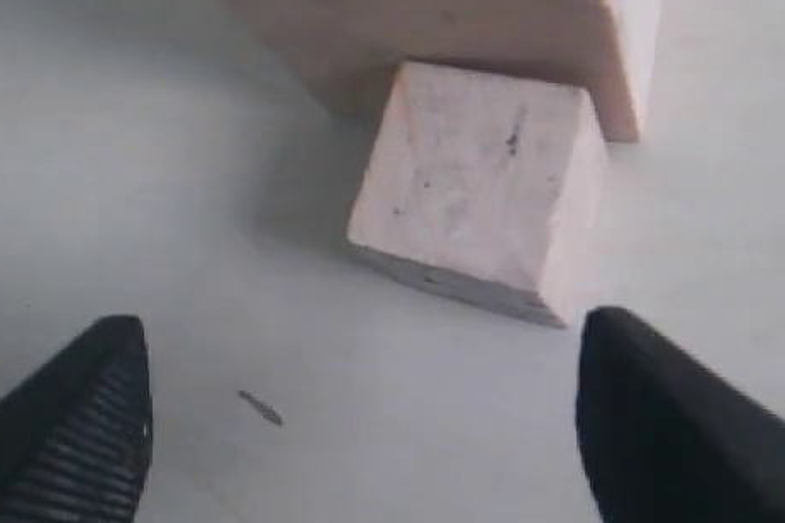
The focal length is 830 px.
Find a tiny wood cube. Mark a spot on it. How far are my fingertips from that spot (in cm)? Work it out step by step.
Where the fingertips would meet: at (363, 373), depth ≈ 12.0 cm
Tiny wood cube: at (475, 208), depth ≈ 15.5 cm
Ahead = object depth - fingertip depth = 15.5 - 12.0 = 3.5 cm
Right of the fingertips ≈ 2.1 cm
Down from the fingertips ≈ -2.1 cm
Straight-line distance = sqrt(ahead^2 + right^2 + down^2) = sqrt(3.5^2 + 2.1^2 + (-2.1)^2) = 4.6 cm
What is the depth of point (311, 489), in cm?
19.0
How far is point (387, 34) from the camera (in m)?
0.164
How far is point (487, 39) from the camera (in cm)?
15.4
